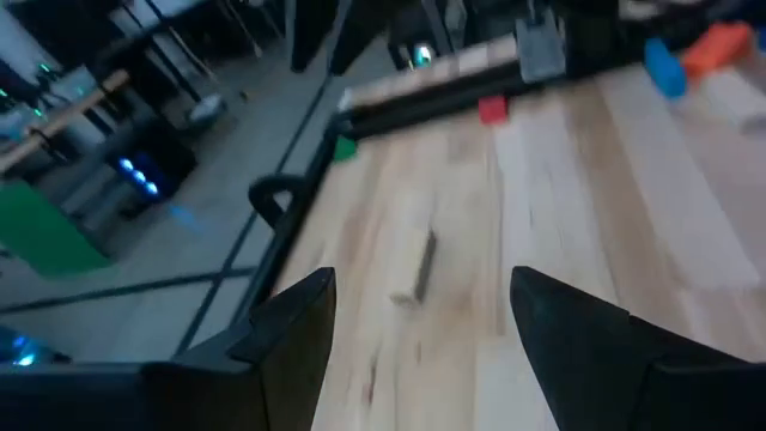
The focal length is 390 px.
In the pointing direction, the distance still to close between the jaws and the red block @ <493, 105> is 393 mm.
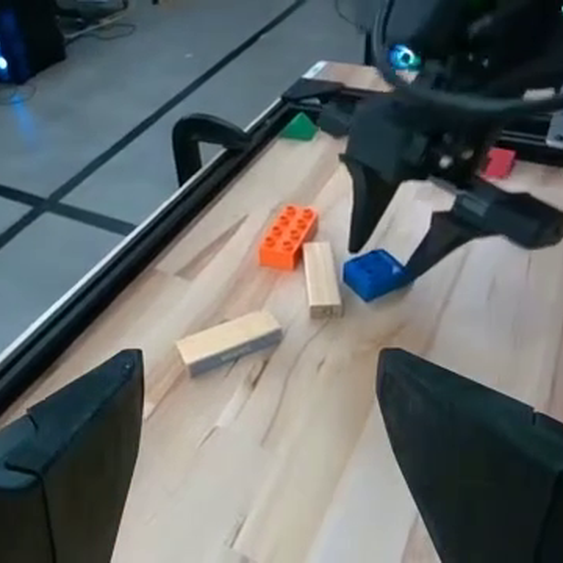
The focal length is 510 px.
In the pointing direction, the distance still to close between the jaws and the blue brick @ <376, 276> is 277 mm.
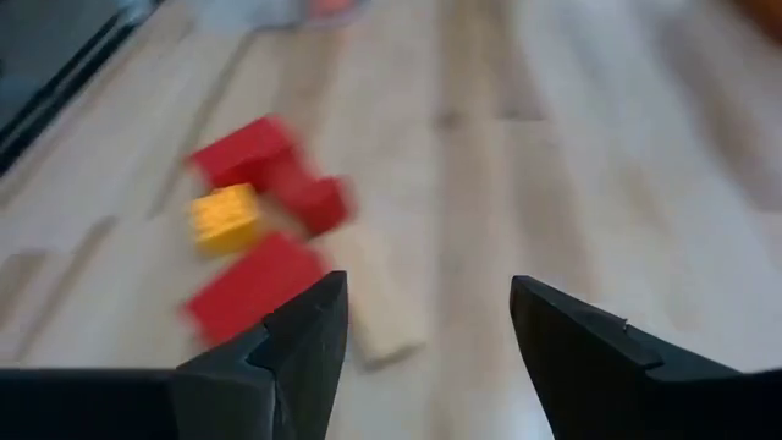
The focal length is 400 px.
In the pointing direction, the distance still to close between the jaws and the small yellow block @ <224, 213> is 120 mm.
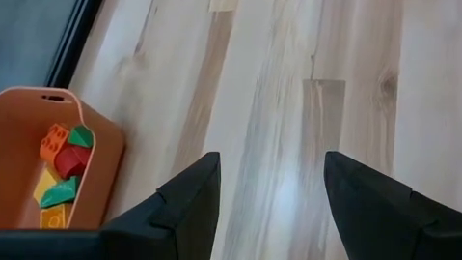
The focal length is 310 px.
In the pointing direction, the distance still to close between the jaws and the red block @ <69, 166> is 203 mm.
